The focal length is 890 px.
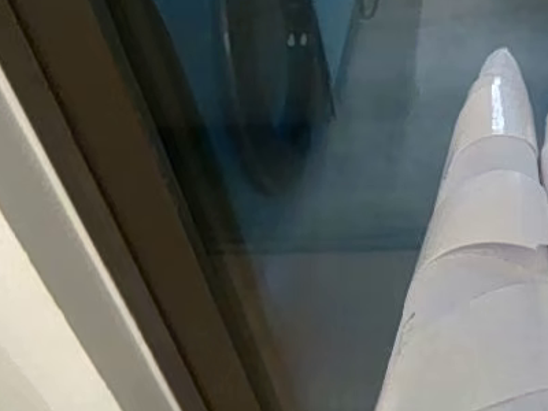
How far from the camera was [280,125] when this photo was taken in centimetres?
82.6

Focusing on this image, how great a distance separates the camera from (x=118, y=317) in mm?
989

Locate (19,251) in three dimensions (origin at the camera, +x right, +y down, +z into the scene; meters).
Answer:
(-0.210, 0.040, 0.821)

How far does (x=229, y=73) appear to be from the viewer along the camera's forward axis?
0.79m

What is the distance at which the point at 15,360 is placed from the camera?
0.97 metres

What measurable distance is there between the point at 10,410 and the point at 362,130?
51.7cm

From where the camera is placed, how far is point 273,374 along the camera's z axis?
112.2 cm

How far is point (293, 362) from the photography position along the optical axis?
109.5 cm

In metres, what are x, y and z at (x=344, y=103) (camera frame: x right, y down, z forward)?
(0.065, -0.089, 0.787)

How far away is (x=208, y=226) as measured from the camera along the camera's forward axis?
0.94 metres

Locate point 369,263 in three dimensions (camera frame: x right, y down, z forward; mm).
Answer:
(104, 63, 938)

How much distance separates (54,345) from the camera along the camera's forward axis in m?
0.93

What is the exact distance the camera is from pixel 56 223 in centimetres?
86.5
